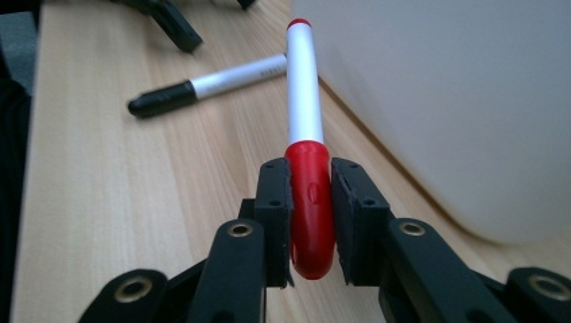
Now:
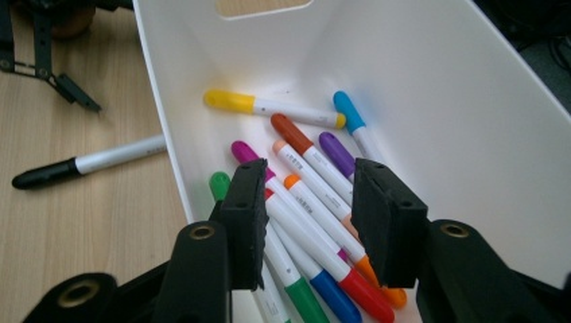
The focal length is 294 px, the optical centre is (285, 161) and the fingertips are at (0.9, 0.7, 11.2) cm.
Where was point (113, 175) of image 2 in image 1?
[227, 102]
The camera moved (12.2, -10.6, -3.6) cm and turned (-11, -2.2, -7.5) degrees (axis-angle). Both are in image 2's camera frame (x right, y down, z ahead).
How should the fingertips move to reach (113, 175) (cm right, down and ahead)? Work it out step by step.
Same point in image 1: (227, 102)
Lens distortion: small
Without the rotation = (227, 102) rotated by (11, 2.2, 7.5) degrees = (248, 34)
Disparity in y = 34 − 175 = -141 px
Pixels from centre = 34 − 161 = -127 px
Depth = (focal length × move down − pixels from centre × move ahead) / disparity = (294 × (-10.6) − (-127) × (-3.6)) / (-141) = (-3116.4 − 457.2) / (-141) = -3573.6 / (-141) = 25.3 cm
Right of the camera = (x − centre x) × depth / focal length = (113 − 285) × 25.3 / 294 = -14.8 cm
Down from the camera = (y − centre y) × depth / focal length = (175 − 161) × 25.3 / 294 = 1.2 cm
From the fingertips = (right, down, depth) − fingertips = (-14.8, 1.2, 25.3) − (0.9, 0.7, 11.2) = (-15.7, 0.5, 14.1) cm
Would closing now pinch that exact spot? no
